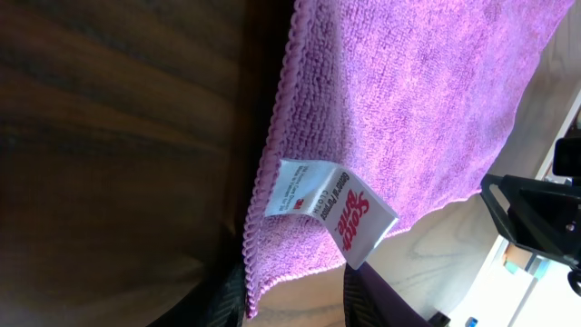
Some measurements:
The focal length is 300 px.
1. How big is the sideways gap from the hand to the tag located at (320,191), and which way?
right 0.4 in
2. Tell me the up/down offset of the tag located at (320,191) relative to the end effector's line of sight in the wrist image.
up 0.9 in
3. Identify whether the cloth located at (406,74) is left or right of the gripper in the image.
right
